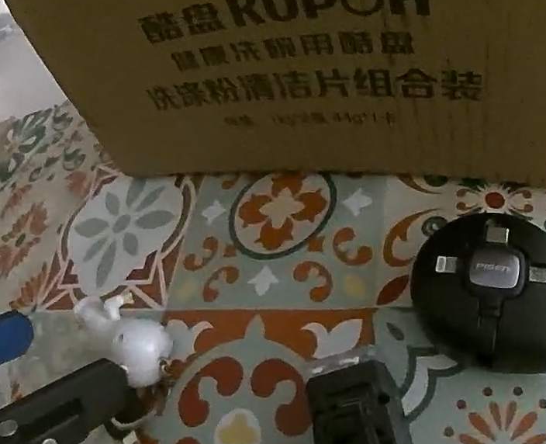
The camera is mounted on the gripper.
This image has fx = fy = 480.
Prompt: Does point <347, 157> lie farther from the camera than the cardboard box at <350, 19>? True or false?
Response: True.

Prompt: Which of point <415, 46> and point <29, 101> is at the front, depth-wise?
Response: point <415, 46>

Prompt: how far away is point <510, 400> from the camera in this shot
In centimetres, please. A rough figure will do. Just the number.
Response: 13

